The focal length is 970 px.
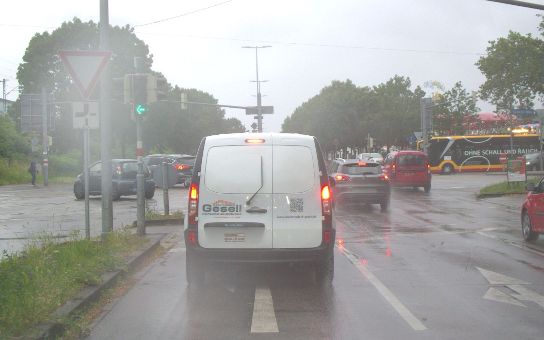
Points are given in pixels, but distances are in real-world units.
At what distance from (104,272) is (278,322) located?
2189 millimetres

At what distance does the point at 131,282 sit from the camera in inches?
452

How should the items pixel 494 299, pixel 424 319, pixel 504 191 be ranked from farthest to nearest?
pixel 504 191, pixel 494 299, pixel 424 319

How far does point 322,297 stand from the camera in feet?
34.6

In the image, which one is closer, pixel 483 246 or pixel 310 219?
pixel 310 219

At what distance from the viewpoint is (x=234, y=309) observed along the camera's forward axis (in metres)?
10.5

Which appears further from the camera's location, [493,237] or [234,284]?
[493,237]

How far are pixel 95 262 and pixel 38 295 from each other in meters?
3.27

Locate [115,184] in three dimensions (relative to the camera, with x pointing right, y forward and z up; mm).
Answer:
(-2521, 15828, -283)

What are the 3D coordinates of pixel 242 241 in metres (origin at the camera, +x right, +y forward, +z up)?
(-0.31, 10.61, -0.82)

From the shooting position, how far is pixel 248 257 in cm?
1052

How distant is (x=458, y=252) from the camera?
50.8 ft

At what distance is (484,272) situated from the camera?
12.9 metres

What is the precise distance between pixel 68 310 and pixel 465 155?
2903 inches

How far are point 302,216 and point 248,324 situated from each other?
1302 mm

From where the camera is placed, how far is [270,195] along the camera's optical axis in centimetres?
1061

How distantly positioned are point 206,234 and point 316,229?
3.98 feet

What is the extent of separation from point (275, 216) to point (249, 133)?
37.0 inches

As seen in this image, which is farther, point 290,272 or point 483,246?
point 483,246

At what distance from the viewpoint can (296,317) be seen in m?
10.5

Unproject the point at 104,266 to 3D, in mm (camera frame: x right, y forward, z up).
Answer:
(-1964, 11475, -1169)

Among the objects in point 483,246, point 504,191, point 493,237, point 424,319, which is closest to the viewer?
point 424,319

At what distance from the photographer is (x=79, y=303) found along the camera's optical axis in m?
8.74
